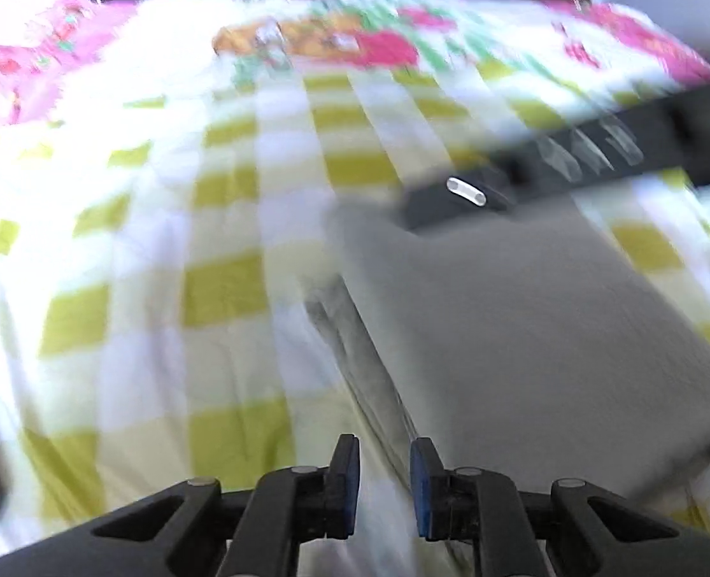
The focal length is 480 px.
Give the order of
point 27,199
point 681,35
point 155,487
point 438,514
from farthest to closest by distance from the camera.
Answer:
point 681,35 > point 27,199 > point 155,487 > point 438,514

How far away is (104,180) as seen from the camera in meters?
0.408

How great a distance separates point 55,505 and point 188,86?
1.806 ft

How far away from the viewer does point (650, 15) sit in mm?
2078

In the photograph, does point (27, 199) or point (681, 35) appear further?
point (681, 35)

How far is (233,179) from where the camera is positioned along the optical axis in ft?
1.256

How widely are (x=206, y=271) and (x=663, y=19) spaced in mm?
2951

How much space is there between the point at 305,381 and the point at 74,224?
0.860ft

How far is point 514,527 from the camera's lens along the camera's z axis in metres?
0.071

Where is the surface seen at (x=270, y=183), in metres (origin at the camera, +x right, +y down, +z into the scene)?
(-0.068, -0.085, 0.373)

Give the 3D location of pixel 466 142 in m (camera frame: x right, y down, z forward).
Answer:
(0.103, -0.138, 0.425)

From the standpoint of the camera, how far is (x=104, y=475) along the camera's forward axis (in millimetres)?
211

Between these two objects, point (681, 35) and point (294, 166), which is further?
point (681, 35)

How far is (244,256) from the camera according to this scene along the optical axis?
314mm

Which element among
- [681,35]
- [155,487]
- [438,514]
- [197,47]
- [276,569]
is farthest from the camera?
[681,35]

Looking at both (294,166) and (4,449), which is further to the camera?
(294,166)

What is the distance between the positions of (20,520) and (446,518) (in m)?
0.240

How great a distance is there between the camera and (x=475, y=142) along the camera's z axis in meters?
0.427

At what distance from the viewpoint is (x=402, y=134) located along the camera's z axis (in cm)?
43.8

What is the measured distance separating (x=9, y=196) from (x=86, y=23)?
817 millimetres

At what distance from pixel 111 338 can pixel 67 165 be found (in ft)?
0.858

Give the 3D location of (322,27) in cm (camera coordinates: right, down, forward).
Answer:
(-6.2, -46.3, 75.1)

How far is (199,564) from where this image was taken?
7.1cm
